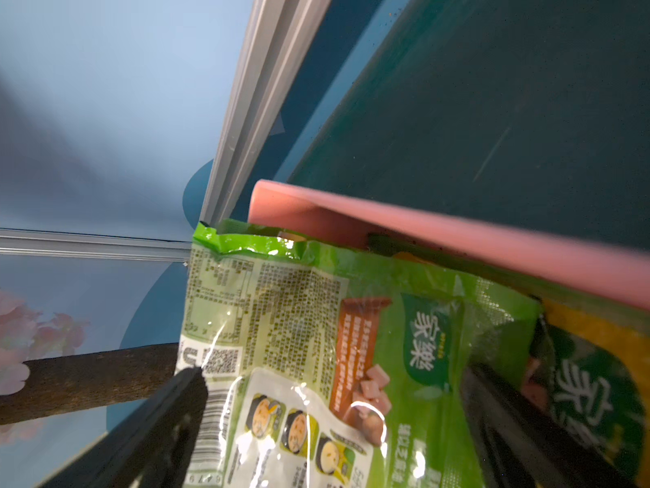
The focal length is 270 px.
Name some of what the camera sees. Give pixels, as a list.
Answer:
- green packet (295, 321)

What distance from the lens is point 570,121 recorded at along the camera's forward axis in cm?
9.2

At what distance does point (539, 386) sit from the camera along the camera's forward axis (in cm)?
7.9

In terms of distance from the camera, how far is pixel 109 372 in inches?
11.53

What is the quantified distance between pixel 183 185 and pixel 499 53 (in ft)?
1.28

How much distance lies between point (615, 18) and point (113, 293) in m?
0.67

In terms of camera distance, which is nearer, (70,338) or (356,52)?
(356,52)

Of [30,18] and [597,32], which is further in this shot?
[30,18]

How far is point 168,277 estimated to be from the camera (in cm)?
57.1

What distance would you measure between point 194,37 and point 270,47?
0.09 m

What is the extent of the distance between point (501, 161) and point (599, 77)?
0.115 ft

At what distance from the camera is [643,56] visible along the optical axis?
7.8 centimetres

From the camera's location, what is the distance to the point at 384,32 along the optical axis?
19.0 cm

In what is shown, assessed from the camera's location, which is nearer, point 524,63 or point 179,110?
point 524,63

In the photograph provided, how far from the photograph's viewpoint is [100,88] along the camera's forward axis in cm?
24.5

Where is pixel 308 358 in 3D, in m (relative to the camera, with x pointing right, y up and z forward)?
(-0.006, -0.042, 0.108)

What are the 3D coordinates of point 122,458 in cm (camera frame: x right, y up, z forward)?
(-4.6, -4.5, 6.3)

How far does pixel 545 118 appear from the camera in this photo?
0.10m
